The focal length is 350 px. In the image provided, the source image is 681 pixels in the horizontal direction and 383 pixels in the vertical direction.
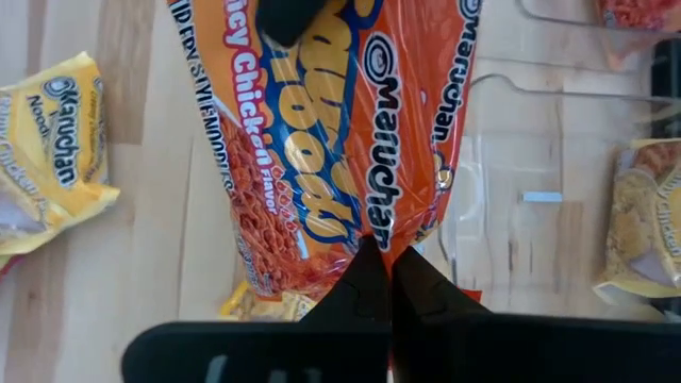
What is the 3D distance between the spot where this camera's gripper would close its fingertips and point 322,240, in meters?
0.02

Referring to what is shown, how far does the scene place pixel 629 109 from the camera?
13.70 inches

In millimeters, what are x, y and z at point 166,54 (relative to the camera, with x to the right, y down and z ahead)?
(-159, -125, 306)

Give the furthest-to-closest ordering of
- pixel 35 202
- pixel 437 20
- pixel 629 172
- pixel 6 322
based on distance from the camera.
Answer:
pixel 629 172 > pixel 6 322 > pixel 35 202 > pixel 437 20

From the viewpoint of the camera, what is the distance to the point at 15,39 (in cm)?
29.3

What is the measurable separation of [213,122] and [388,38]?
64 mm

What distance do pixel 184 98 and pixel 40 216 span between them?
0.14 m

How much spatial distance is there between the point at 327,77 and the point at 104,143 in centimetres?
25.9

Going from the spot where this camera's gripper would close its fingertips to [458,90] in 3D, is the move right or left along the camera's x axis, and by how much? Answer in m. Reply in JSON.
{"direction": "right", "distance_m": 0.022}

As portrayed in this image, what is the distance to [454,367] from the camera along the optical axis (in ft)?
0.16

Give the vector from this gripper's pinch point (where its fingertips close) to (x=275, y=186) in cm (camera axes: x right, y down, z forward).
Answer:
(-3.4, -2.1, 0.7)

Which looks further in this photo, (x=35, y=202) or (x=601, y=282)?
(x=601, y=282)

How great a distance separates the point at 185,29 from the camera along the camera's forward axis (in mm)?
108

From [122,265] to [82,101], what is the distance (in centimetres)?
13.6

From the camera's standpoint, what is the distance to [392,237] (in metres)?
0.10

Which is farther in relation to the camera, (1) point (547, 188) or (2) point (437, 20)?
(1) point (547, 188)

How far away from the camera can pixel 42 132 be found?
0.26 meters

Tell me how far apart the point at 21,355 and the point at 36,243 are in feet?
0.39

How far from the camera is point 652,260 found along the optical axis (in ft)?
0.93

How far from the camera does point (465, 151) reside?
0.33m

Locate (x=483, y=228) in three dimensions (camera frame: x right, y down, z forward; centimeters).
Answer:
(13.3, 3.2, 32.5)

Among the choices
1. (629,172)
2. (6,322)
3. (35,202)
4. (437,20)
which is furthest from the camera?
(629,172)

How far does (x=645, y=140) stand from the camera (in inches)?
12.59

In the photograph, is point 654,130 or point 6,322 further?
point 654,130

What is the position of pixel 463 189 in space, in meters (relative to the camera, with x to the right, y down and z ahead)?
(0.114, -0.004, 0.326)

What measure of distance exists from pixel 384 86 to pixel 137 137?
283 millimetres

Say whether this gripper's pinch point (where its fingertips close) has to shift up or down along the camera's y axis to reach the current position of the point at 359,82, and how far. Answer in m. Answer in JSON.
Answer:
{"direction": "up", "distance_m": 0.049}
